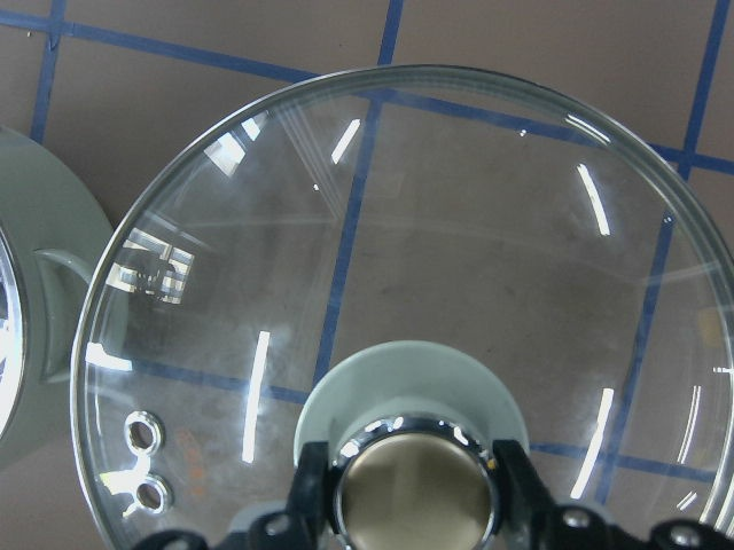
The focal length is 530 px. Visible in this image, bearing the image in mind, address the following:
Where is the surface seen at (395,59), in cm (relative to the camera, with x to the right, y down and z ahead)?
(1.5, -15.6, 38.9)

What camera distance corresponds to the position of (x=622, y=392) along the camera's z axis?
39.9cm

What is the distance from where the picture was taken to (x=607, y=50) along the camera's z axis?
15.27 inches

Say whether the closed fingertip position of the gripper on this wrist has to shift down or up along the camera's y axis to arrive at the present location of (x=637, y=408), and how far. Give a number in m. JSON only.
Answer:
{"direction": "down", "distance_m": 0.045}

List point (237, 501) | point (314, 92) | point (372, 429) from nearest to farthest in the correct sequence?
point (372, 429)
point (314, 92)
point (237, 501)

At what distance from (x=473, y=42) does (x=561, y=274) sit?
18.1cm

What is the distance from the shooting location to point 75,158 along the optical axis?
0.395m

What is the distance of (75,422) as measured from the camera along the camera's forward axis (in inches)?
7.32

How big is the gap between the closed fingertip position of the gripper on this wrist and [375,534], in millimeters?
31

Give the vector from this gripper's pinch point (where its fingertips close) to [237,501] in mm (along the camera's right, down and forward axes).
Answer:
(-66, 33, 55)

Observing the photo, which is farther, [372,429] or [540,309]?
[540,309]

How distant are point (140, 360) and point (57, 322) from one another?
0.386ft

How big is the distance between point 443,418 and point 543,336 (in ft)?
0.842

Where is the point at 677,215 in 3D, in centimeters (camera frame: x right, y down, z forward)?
(10.7, -2.0, 18.7)

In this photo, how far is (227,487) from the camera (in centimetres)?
21.4

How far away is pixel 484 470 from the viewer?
131mm

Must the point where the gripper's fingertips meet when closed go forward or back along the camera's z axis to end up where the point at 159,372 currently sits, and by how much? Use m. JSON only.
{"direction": "forward", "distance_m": 0.048}

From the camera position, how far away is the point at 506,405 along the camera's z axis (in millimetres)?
157

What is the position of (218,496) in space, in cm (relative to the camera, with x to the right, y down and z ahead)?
(-6.1, 8.9, 20.9)

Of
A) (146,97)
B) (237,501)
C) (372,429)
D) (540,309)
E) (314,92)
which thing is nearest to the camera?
(372,429)

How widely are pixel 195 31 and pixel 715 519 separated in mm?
416

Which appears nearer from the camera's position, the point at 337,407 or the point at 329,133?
the point at 337,407

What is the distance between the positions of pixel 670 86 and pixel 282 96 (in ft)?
1.105

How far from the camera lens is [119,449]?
7.61 inches

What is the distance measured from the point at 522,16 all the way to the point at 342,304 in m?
0.248

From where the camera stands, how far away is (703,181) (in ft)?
1.299

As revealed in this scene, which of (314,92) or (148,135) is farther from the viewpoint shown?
(148,135)
